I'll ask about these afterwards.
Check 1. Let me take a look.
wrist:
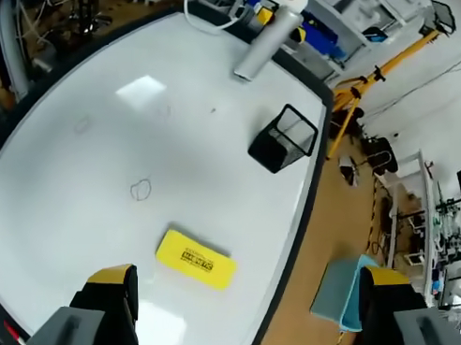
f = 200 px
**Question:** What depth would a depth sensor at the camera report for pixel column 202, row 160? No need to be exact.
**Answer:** About 332 millimetres.

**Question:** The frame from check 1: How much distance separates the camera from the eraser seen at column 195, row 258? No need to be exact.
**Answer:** About 247 millimetres.

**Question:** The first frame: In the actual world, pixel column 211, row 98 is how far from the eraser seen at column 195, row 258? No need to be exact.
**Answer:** About 303 millimetres.

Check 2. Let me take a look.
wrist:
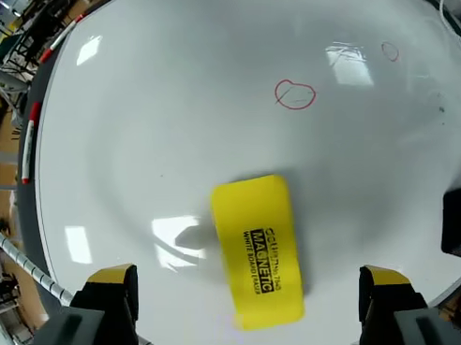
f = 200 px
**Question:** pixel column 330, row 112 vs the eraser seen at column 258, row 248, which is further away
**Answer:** Pixel column 330, row 112.

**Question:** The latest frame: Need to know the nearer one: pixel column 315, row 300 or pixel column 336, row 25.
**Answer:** Pixel column 315, row 300.

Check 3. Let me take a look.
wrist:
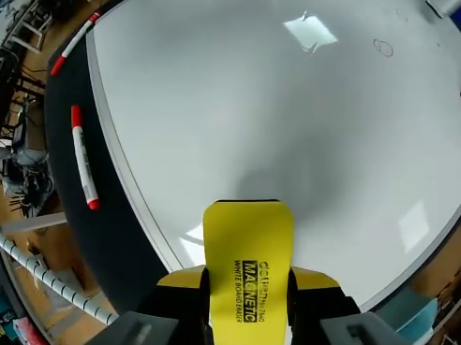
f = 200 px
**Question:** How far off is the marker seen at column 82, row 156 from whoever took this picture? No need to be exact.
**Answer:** About 192 millimetres.

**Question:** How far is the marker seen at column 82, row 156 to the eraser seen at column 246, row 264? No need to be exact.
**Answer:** About 225 millimetres.

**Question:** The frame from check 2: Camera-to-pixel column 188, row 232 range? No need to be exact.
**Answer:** About 150 millimetres.

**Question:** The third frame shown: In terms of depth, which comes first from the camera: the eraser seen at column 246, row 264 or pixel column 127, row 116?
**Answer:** The eraser seen at column 246, row 264.

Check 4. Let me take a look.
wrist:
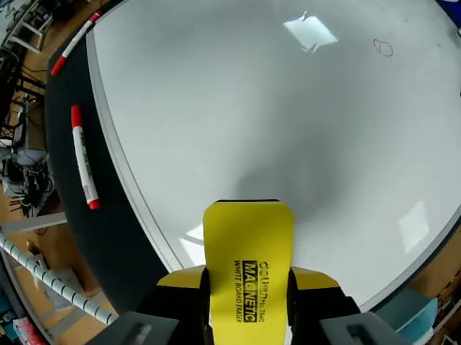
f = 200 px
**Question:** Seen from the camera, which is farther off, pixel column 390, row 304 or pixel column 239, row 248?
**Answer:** Pixel column 390, row 304.

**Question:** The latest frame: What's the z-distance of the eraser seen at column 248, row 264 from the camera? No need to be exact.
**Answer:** About 91 millimetres.

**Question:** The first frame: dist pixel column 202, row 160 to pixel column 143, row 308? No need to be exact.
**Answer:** About 256 millimetres.

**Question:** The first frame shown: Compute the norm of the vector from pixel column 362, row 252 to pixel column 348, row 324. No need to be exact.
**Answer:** About 803 millimetres.

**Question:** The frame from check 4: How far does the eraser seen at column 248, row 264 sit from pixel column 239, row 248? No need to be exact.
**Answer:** About 10 millimetres.

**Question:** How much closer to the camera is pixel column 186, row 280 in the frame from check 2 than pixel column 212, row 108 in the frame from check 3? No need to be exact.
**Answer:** 33 millimetres.

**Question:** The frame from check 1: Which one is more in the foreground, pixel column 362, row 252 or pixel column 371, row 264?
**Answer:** Pixel column 371, row 264.

